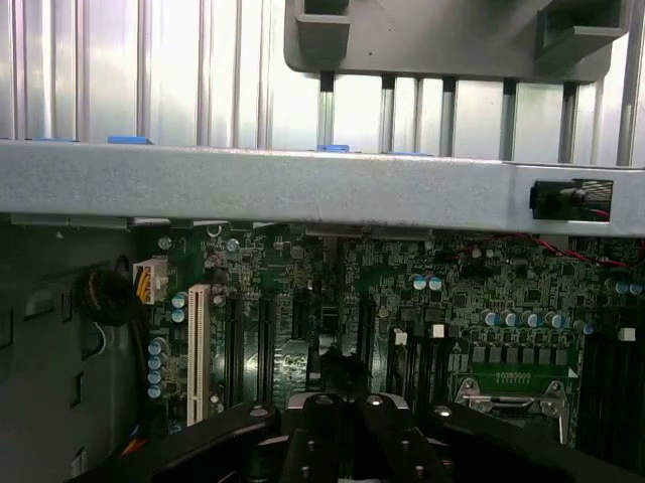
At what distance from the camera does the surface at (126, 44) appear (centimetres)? 25.0 cm
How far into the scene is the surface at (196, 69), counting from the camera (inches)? 9.9 in
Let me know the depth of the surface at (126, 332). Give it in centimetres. 23.4 cm
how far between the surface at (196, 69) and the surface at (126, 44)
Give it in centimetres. 4.7 cm
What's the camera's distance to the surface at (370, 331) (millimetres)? 244 mm
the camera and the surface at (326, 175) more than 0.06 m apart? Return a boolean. True
